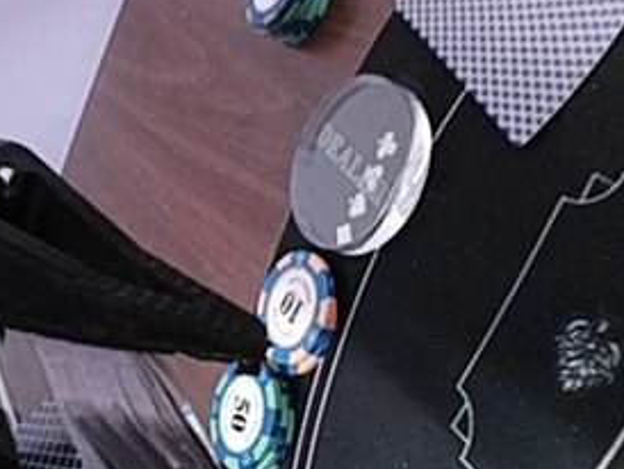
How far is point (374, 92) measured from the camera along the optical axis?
0.256 meters

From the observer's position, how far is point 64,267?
0.423 ft

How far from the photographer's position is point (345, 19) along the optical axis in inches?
11.61

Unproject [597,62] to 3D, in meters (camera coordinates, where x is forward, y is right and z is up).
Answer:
(0.194, 0.077, 0.045)

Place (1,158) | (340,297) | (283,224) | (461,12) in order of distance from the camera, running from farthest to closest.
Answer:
(283,224)
(340,297)
(461,12)
(1,158)

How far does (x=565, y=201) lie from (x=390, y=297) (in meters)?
0.067

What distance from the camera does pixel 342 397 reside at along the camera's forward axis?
24.4 cm

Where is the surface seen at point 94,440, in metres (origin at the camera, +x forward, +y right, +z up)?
(0.108, -0.032, -0.031)

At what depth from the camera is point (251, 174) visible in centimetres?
32.4

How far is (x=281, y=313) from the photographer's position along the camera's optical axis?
0.269 meters

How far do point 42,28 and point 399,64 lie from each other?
0.382 metres

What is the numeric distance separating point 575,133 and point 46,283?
13.9cm

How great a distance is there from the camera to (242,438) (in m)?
0.264

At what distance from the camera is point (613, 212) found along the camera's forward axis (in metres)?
0.183

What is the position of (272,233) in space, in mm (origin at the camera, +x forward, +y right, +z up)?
(302, -16, 0)

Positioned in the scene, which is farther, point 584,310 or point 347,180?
point 347,180

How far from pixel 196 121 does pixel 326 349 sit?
164 mm

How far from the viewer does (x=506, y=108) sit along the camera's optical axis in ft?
0.704

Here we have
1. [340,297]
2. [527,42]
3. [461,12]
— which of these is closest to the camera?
[527,42]

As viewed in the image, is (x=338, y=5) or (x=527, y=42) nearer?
(x=527, y=42)

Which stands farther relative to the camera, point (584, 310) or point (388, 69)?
point (388, 69)

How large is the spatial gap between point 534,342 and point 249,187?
16.2 cm

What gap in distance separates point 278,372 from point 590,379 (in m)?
0.122
